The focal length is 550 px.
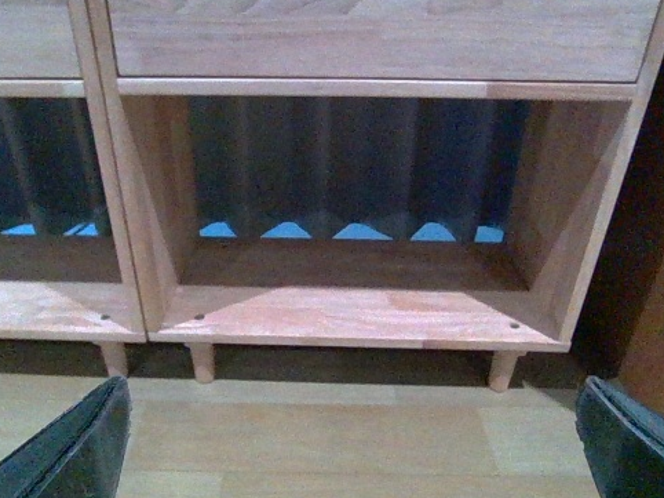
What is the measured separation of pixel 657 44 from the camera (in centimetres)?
55.7

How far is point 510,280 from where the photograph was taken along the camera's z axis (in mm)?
865

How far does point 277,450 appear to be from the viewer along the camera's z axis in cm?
73.9

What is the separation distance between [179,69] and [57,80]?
0.135 metres

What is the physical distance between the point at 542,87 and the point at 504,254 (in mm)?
396

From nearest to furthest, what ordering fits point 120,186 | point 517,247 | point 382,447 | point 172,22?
point 172,22 → point 120,186 → point 382,447 → point 517,247

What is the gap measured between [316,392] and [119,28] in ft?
1.827

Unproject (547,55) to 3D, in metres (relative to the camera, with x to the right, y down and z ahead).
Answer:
(0.213, -0.191, 0.560)

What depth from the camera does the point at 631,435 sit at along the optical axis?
86 millimetres

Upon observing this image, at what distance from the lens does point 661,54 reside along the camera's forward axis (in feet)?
1.834

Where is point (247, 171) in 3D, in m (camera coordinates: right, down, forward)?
(-0.141, -0.128, 0.913)

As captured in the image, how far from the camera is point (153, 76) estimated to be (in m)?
0.567

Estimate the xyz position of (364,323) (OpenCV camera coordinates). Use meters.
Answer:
(0.046, 0.108, 0.792)

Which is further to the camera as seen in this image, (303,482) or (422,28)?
(303,482)

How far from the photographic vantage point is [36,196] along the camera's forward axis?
3.024ft

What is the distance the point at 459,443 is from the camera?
765 millimetres

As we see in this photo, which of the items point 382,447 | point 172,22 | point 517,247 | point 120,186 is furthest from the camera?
point 517,247

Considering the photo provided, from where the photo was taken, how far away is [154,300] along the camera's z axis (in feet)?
2.503

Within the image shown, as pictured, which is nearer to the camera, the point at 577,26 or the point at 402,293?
the point at 577,26

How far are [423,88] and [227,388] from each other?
1.719ft

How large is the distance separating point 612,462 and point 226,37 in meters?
0.538

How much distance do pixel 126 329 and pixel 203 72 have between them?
0.384 m

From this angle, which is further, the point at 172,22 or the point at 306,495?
the point at 306,495
